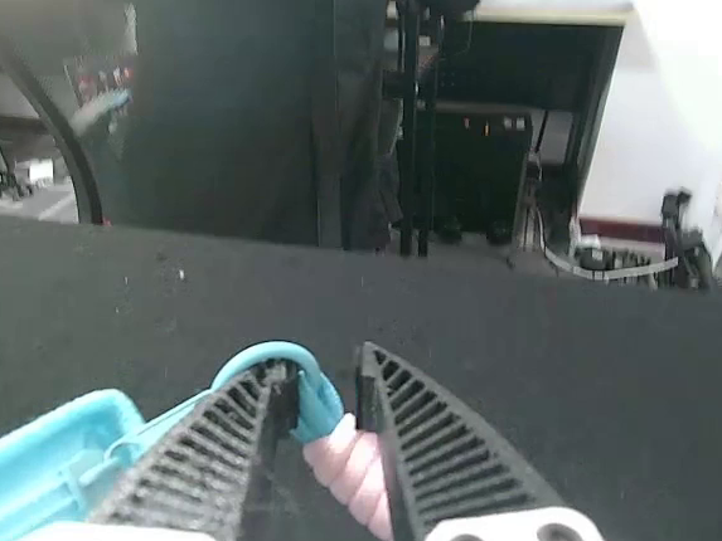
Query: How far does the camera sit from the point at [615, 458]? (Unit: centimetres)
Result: 28.2
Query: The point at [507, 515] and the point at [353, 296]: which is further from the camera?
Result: point at [353, 296]
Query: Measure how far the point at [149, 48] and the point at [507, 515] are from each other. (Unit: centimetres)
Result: 71.2
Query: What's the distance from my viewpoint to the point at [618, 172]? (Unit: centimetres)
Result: 146.6
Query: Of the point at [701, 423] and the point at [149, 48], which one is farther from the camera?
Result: point at [149, 48]
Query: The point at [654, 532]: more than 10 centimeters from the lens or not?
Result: yes
